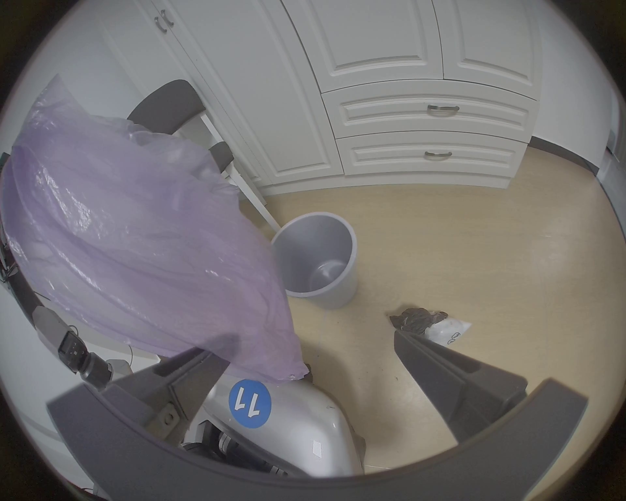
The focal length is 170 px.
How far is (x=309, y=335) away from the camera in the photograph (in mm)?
520

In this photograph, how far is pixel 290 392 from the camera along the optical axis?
0.248m

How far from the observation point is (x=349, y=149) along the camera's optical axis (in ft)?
2.018

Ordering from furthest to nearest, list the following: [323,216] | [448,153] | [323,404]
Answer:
[448,153], [323,216], [323,404]

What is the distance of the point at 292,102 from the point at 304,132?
128 millimetres

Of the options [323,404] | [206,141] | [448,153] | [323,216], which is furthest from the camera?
[206,141]

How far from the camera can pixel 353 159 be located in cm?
65.3

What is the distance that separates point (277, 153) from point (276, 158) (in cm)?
2.4

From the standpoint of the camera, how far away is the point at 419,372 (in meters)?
0.062

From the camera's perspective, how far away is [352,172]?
28.03 inches

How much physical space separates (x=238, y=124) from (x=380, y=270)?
81.9 centimetres

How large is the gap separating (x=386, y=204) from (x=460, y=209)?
31.2cm

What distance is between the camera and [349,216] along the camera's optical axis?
709 millimetres

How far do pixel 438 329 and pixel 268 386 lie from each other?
1.346 feet

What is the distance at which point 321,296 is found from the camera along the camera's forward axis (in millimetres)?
355

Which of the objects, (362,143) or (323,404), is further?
(362,143)

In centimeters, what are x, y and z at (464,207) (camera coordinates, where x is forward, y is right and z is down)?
(53.3, 61.8, -17.8)

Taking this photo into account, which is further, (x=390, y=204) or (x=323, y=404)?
(x=390, y=204)

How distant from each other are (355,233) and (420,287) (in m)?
0.310

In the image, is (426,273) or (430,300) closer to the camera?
(430,300)

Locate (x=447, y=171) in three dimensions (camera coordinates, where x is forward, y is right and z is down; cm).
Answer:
(55.4, 56.9, -33.3)

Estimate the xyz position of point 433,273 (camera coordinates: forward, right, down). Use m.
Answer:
(0.475, 0.390, 0.072)

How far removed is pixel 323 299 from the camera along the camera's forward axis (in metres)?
0.386
